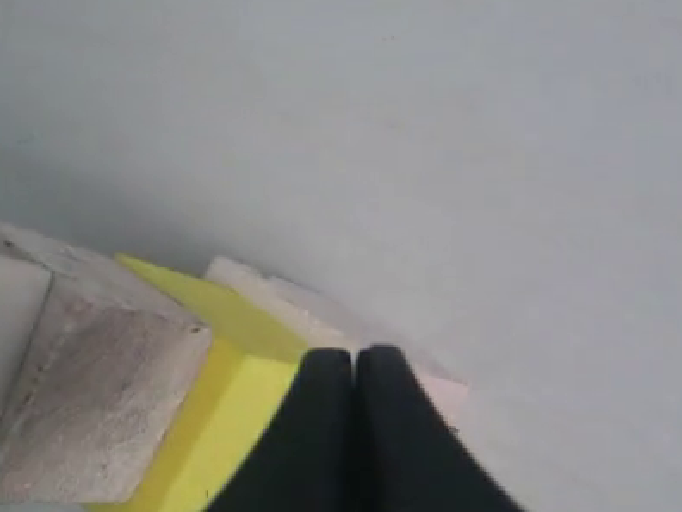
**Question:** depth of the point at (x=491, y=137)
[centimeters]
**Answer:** Approximately 35.4 cm.

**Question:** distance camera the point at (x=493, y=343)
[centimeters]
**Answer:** Approximately 33.5 cm.

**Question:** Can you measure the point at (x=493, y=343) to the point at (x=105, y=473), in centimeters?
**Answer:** Approximately 16.9 cm.

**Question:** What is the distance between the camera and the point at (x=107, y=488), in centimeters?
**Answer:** Approximately 21.8 cm.

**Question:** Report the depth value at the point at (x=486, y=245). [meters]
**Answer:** Approximately 0.345 m.

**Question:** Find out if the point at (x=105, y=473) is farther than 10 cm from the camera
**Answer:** Yes.

